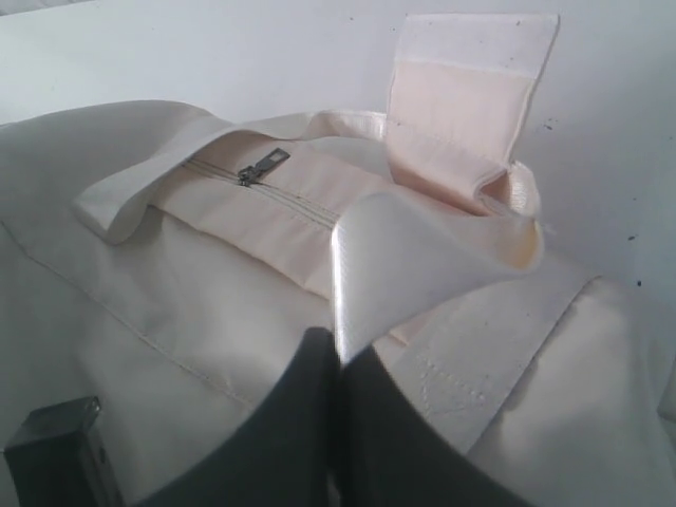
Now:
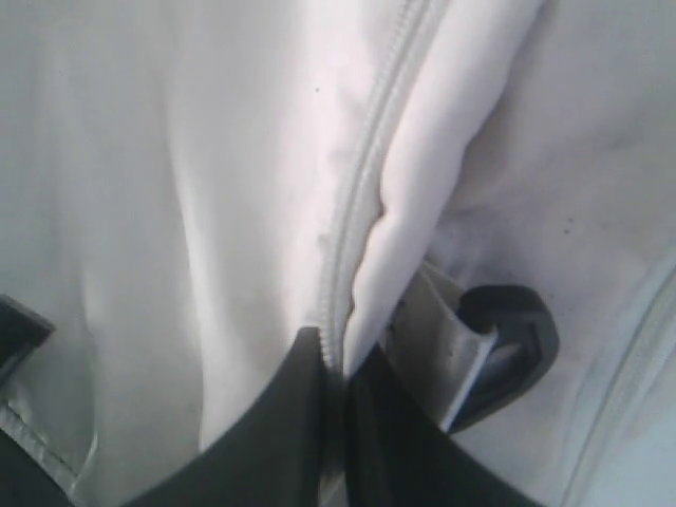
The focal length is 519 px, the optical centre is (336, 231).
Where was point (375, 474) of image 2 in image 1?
on the gripper
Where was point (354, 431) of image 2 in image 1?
on the gripper
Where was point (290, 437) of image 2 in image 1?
on the gripper
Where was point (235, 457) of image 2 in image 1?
on the gripper
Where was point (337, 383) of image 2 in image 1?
on the gripper
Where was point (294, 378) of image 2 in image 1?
on the gripper
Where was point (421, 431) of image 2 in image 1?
on the gripper
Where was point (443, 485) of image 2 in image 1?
on the gripper
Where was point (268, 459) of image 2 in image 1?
on the gripper
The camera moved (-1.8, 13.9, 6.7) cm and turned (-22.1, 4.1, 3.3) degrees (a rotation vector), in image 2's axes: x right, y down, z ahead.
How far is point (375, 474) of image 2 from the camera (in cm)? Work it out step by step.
In image 1: it moves with the camera, so can't triangulate
Estimated depth ≈ 6.5 cm
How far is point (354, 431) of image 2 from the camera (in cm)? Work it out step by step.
In image 1: it moves with the camera, so can't triangulate
Estimated depth ≈ 8.6 cm
